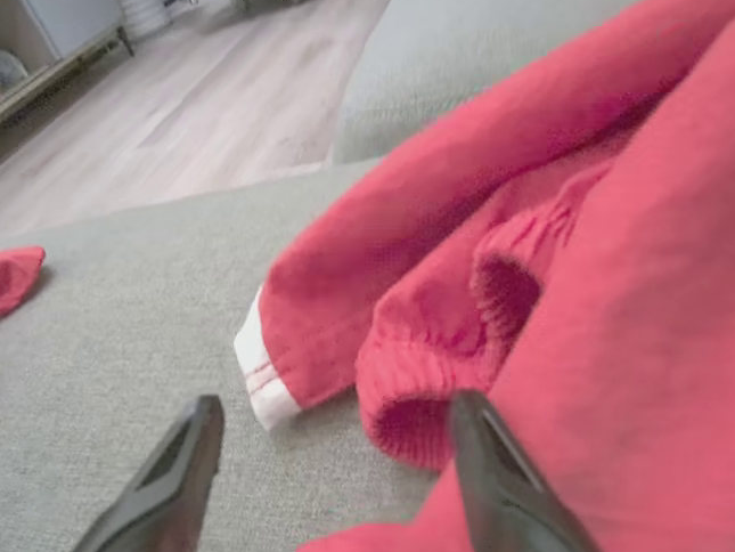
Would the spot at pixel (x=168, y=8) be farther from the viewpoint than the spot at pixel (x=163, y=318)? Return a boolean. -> True
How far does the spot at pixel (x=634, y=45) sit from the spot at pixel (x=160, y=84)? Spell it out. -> Two hundred thirty-six centimetres
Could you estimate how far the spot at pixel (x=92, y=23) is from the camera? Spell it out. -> Two hundred fifty-seven centimetres
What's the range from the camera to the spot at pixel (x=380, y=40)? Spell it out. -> Fifty-seven centimetres
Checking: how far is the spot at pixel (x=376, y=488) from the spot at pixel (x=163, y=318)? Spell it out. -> Fourteen centimetres
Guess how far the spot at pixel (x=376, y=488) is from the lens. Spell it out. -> Fourteen centimetres
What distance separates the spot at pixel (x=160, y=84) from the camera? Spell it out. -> Two hundred twenty-three centimetres
